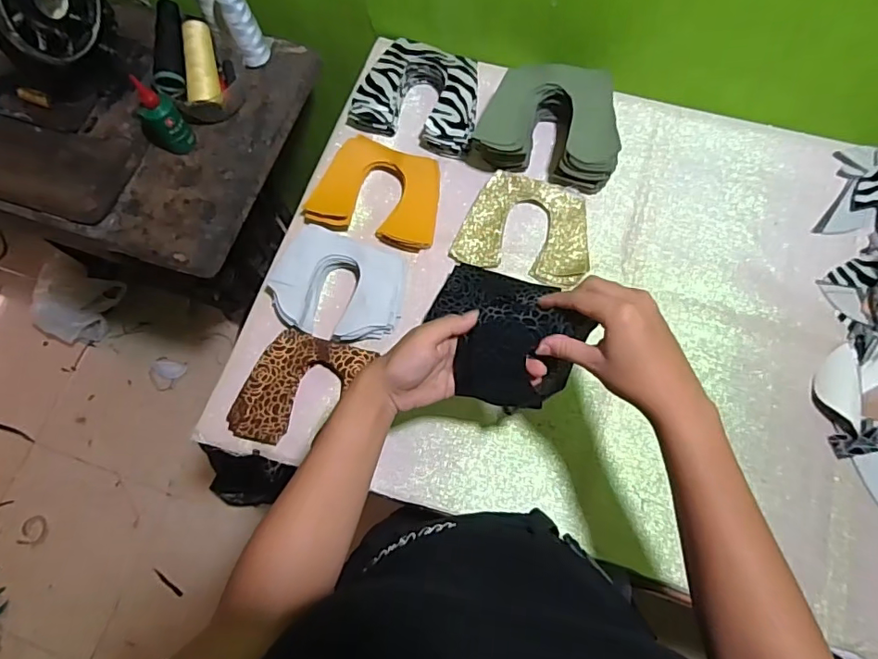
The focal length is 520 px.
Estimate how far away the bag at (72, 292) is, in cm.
137.2
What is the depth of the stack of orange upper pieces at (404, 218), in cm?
66.1
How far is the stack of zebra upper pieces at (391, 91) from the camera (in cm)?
70.0
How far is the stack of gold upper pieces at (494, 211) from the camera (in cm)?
65.3
